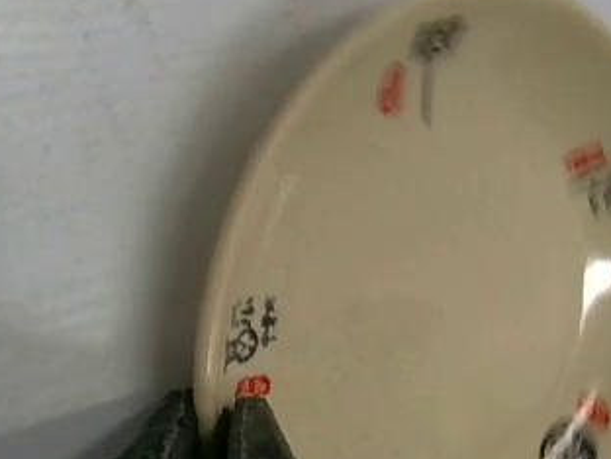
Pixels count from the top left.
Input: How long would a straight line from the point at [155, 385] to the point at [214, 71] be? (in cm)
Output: 6.0 cm.
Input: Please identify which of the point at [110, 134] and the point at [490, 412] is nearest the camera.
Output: The point at [110, 134].
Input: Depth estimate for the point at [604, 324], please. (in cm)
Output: 21.5 cm.
